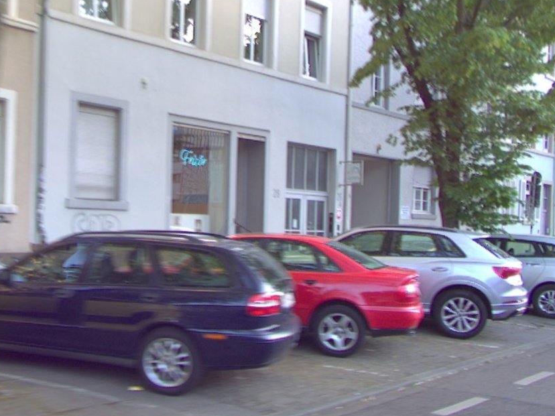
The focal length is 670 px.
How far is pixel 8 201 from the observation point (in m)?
10.7

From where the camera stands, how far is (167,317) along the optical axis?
20.0ft

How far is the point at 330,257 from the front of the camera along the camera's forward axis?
8860 mm

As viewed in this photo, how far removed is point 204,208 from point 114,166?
18.8ft

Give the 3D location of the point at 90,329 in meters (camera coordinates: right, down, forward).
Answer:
(-1.80, 1.14, 6.25)

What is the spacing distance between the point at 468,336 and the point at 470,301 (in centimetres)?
50

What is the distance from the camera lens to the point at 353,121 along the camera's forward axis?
758 inches

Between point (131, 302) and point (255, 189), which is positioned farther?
point (255, 189)

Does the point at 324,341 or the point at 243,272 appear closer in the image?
the point at 243,272

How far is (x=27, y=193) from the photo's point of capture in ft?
36.2

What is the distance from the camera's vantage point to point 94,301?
6272 millimetres

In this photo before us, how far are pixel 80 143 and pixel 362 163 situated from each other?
12.2 meters

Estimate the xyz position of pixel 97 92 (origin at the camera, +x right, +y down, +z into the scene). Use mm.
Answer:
(-3366, -2119, 12230)

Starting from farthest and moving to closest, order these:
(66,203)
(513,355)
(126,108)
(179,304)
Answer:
(126,108)
(66,203)
(513,355)
(179,304)

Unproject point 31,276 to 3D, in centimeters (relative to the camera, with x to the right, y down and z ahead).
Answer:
(-257, 70, 667)

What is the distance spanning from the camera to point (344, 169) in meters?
19.0

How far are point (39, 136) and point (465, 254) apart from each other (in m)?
7.13

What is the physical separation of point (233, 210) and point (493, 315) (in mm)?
6462

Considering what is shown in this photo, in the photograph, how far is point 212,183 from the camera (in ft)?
51.8

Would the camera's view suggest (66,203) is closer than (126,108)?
Yes

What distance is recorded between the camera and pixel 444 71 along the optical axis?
1238 centimetres

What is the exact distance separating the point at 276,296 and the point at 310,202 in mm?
12317

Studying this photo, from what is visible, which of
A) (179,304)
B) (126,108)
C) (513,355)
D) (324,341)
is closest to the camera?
(179,304)
